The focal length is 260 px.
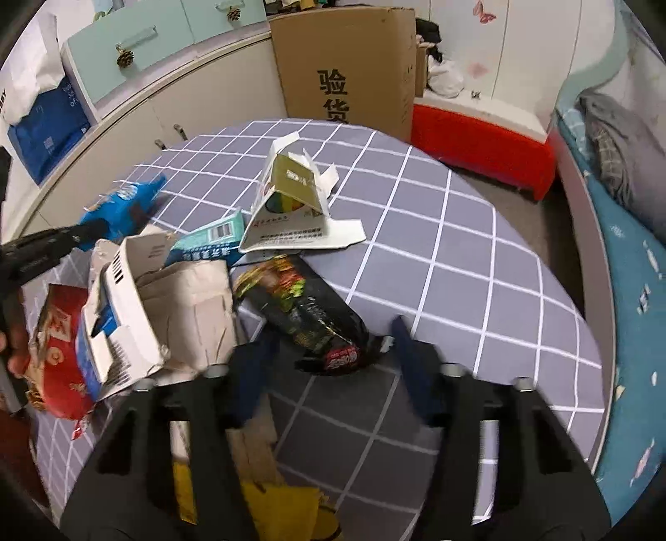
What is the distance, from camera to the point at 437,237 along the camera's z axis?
151 millimetres

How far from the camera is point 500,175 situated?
1049mm

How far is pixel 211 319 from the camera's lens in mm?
118

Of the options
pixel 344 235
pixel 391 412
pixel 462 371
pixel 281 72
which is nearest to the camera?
pixel 462 371

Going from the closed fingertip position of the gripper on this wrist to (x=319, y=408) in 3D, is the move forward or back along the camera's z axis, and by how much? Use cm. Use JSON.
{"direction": "back", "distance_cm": 2.4}

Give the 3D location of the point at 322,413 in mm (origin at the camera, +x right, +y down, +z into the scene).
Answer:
(-6, 73, 104)

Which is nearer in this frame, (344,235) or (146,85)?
(344,235)

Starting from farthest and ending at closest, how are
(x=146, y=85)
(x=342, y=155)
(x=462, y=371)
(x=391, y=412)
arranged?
(x=146, y=85)
(x=342, y=155)
(x=391, y=412)
(x=462, y=371)

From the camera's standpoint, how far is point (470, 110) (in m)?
0.918

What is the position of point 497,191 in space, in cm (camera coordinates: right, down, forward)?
(84.6, -33.8, 111.7)

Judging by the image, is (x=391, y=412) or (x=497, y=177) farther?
(x=497, y=177)

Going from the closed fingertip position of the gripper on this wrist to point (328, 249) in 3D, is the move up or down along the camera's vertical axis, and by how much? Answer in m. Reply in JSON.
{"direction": "up", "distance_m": 0.041}

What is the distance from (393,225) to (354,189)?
4.3cm

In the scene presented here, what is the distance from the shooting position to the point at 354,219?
0.540 feet

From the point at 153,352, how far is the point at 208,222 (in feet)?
0.426

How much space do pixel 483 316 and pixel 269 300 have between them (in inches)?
4.39

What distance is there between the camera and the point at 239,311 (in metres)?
0.138

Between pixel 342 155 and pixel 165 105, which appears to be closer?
pixel 342 155

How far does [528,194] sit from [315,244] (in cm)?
147.0

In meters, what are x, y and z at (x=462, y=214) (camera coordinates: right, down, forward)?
(0.087, -0.029, 0.159)

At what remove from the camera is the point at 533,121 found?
2.826 ft

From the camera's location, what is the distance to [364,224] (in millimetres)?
163

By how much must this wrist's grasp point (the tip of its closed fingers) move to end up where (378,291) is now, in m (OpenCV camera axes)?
(0.022, -0.017, 0.007)

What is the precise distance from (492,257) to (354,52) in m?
0.786

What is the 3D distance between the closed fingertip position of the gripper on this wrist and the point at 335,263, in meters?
0.038

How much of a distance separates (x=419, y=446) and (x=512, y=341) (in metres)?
0.073

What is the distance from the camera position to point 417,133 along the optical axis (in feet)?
3.583
